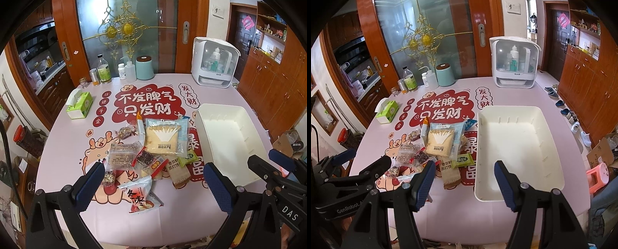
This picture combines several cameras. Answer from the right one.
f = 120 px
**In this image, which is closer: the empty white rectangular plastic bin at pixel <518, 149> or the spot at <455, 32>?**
The empty white rectangular plastic bin at pixel <518, 149> is nearer.

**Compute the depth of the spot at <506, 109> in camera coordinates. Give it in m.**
0.409 m.

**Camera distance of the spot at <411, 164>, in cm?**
Approximately 36.2 cm.

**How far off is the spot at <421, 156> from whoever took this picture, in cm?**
Its depth is about 36.8 cm.

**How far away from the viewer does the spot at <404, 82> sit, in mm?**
About 705 mm.

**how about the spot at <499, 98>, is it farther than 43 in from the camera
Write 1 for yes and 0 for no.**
0

